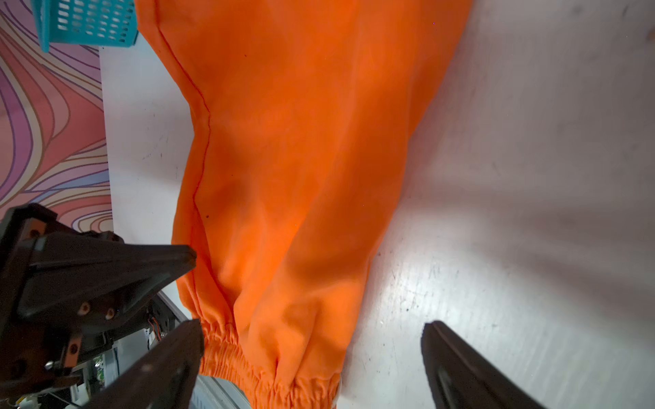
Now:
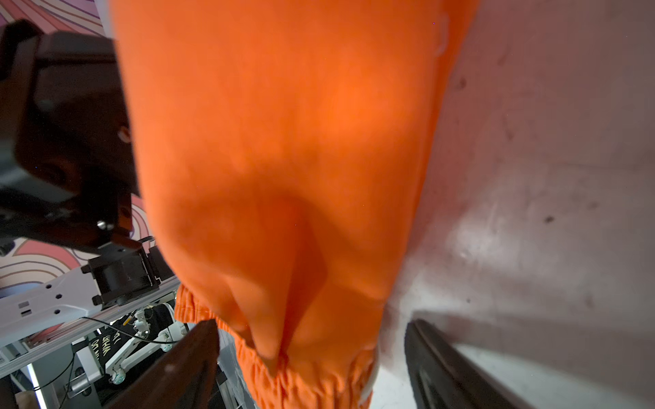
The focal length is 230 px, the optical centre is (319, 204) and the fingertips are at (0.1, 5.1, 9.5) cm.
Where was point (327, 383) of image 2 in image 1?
[317, 392]
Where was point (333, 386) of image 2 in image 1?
[320, 394]
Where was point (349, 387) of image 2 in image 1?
[327, 395]
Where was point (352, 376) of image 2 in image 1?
[329, 388]
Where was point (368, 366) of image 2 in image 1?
[337, 389]
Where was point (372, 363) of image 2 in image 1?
[338, 385]
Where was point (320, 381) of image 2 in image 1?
[314, 391]
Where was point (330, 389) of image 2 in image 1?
[318, 396]
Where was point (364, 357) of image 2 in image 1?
[336, 377]
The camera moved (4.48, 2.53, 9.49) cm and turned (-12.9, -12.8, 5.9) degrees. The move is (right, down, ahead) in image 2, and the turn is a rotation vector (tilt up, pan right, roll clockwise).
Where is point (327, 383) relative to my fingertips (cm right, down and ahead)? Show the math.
In image 1: (317, 392)
Lens distortion: small, but non-square pixels can throw off triangulation
Depth by eye ≈ 9.0 cm
Right of the camera ≈ 0.3 cm
Down from the camera ≈ 6.5 cm
Offset = (right, down, depth) - fingertips = (0.3, 6.5, 9.0) - (0.1, 5.1, 9.5) = (0.2, 1.4, -0.5) cm
Between the fingers? maybe
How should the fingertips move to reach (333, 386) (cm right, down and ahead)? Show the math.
In image 1: (320, 394)
Lens distortion: small, but non-square pixels can throw off triangulation
Depth by eye ≈ 9.0 cm
Right of the camera ≈ 0.5 cm
Down from the camera ≈ 6.7 cm
Offset = (right, down, depth) - fingertips = (0.5, 6.7, 9.0) - (0.1, 5.1, 9.5) = (0.4, 1.6, -0.5) cm
Between the fingers? maybe
